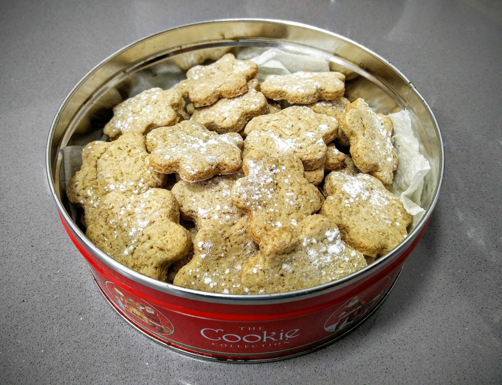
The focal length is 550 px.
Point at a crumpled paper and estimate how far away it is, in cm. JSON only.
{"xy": [408, 165], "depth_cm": 31.0}
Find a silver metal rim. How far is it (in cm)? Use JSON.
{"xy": [217, 295], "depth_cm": 22.5}
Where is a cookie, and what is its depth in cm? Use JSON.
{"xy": [300, 257], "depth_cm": 25.0}
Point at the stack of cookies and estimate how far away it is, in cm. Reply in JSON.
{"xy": [242, 181], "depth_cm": 26.2}
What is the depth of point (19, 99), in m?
0.406
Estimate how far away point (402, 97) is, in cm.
32.2
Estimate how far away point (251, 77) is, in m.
0.324
